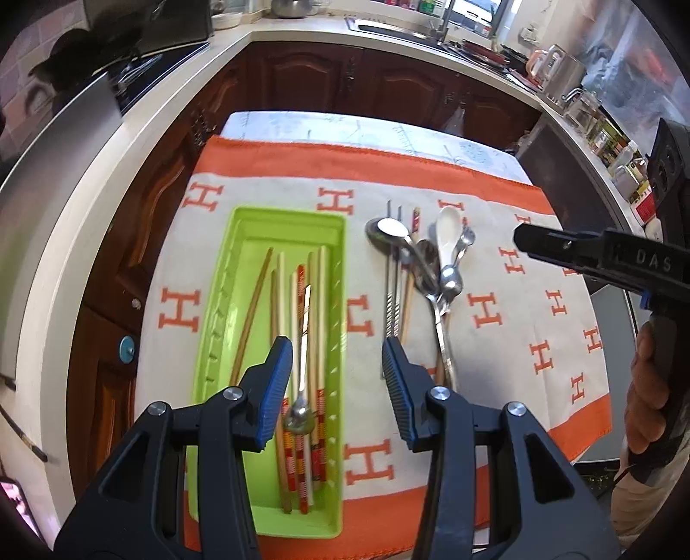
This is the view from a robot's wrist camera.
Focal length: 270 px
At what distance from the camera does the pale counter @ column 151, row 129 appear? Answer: I'd estimate 0.251 metres.
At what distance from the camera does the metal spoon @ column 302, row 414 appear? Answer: I'd estimate 0.205 metres.
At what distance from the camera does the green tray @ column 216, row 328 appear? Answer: I'd estimate 0.216 metres.
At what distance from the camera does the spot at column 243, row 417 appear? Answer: I'd estimate 0.070 metres.
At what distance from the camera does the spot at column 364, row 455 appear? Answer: I'd estimate 0.202 metres.
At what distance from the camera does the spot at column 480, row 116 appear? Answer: I'd estimate 0.796 metres.
